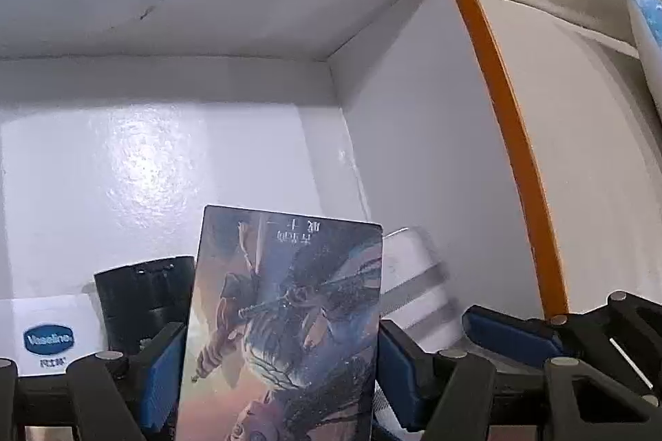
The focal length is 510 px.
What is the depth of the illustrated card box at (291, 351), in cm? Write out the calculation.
True size ≈ 4.9 cm
Opposite edges: (186, 341), (375, 360)
Size in pixels = sqrt((375 - 186)^2 + (360 - 341)^2) = 190 px
Depth = focal length * true size / size in pixels = 510 * 4.9 / 190 = 13.2 cm
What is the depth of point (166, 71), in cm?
25.1
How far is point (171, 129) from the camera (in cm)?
24.4
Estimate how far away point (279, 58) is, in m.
0.28
